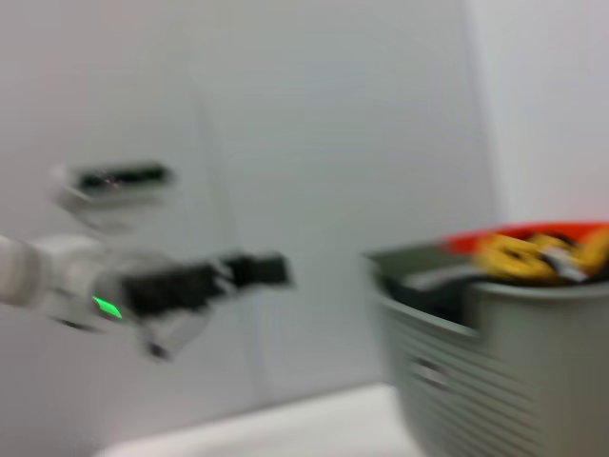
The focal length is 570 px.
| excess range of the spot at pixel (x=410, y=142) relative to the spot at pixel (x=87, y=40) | 13.3 centimeters. |
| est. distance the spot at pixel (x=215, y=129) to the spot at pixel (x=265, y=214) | 11.7 centimeters. |
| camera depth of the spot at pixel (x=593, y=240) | 52.9 centimeters. |
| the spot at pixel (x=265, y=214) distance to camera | 70.6 centimeters. |
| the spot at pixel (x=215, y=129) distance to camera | 68.1 centimeters. |
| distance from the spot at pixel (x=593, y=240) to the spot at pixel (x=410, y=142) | 29.4 centimeters. |
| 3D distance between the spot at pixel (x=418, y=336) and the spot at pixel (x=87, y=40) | 46.8 centimeters. |
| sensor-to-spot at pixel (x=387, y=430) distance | 61.9 centimeters. |
